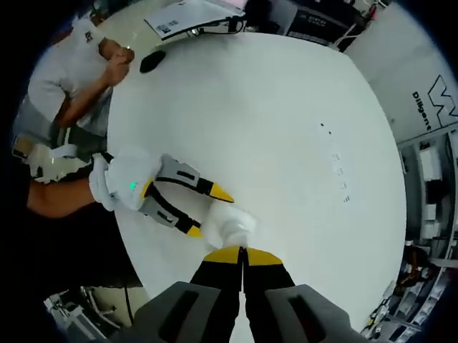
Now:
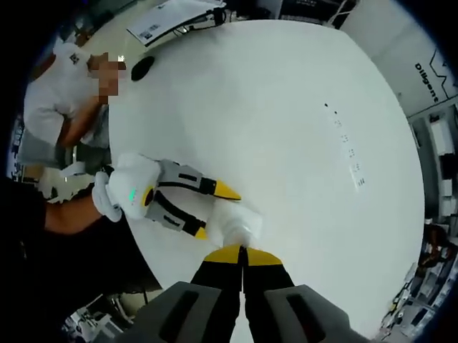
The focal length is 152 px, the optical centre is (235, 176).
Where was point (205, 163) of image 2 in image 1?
[202, 164]
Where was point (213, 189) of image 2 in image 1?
[209, 189]
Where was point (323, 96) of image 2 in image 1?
[320, 115]
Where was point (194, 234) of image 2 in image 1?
[186, 232]
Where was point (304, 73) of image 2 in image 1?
[305, 91]
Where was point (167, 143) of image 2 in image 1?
[167, 140]
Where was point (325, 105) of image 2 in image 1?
[321, 125]
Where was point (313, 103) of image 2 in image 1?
[310, 120]
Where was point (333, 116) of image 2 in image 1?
[327, 135]
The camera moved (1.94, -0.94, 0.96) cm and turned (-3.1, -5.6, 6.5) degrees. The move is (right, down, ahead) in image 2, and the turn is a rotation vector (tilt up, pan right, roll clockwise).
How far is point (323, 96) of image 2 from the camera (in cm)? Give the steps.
Match in image 1: (320, 115)
Lens distortion: too large to triangulate
Estimated depth ≈ 32.6 cm
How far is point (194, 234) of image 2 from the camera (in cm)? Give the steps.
Match in image 1: (186, 232)
Lens distortion: too large to triangulate
Estimated depth ≈ 22.6 cm
